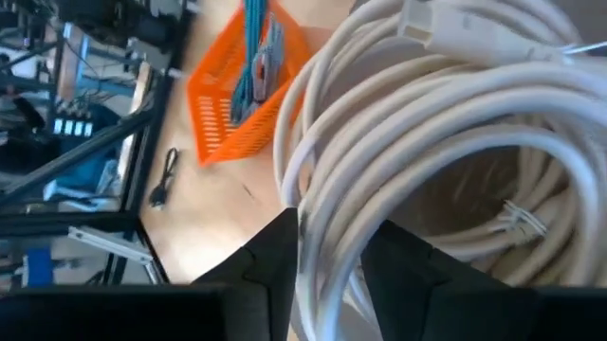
[request] how far the orange basket at pixel (226, 142) from gripper fingers
(Unit: cm) Format: JSON
[reply] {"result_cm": 20.5}
